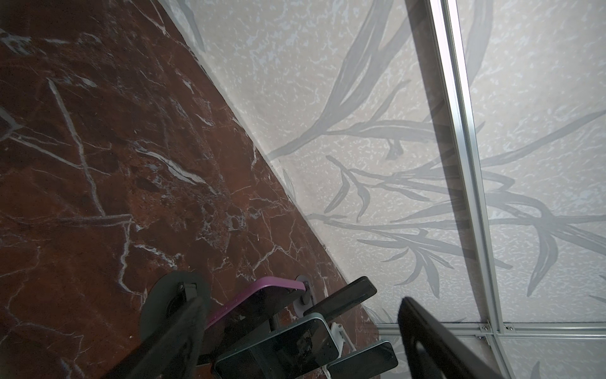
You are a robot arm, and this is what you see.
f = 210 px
**Question:** Find the difference in distance from the camera, the surface at (307,283) versus the surface at (194,293). Use mm.
**Answer:** 227 millimetres

**Question:** Camera-wise, the surface at (51,215) or the surface at (341,160), which is closer?
**Answer:** the surface at (51,215)

**Question:** Camera distance of the surface at (523,332)? Use mm.
**Answer:** 665 millimetres

